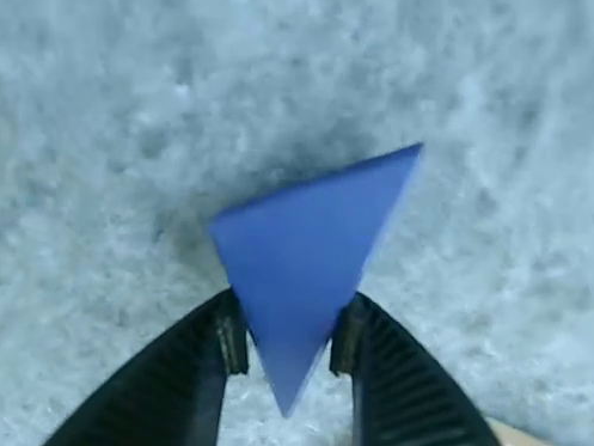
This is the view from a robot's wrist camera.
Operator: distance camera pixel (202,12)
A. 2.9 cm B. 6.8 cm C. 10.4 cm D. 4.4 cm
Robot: C.
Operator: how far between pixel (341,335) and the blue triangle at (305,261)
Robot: 1.7 cm
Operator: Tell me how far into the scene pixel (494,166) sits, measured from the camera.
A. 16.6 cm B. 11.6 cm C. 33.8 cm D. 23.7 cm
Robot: B.
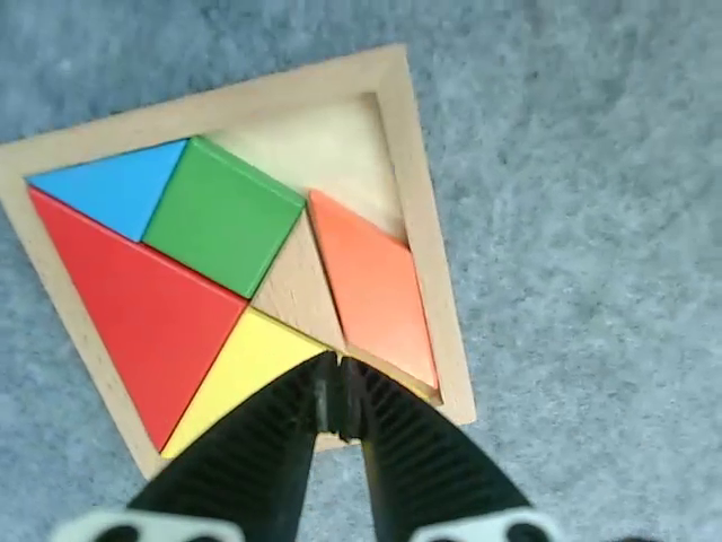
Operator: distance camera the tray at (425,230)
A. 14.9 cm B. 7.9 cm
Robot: A.
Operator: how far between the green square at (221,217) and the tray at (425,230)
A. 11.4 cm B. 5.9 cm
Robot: B.
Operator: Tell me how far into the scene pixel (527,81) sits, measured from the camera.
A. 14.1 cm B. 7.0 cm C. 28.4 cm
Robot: A.
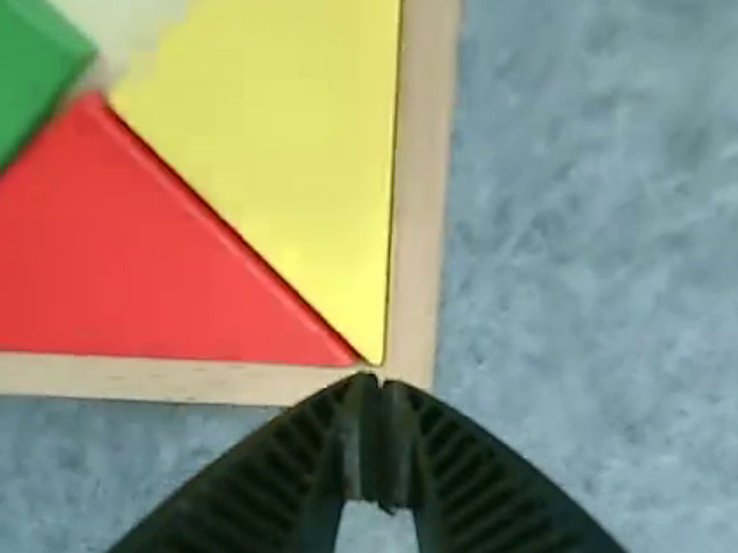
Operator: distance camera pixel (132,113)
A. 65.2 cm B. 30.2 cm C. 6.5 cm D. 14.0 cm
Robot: D.
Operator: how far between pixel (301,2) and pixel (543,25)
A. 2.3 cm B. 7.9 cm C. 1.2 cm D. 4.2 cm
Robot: D.
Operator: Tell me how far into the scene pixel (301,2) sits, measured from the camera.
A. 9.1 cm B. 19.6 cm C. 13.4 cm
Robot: C.
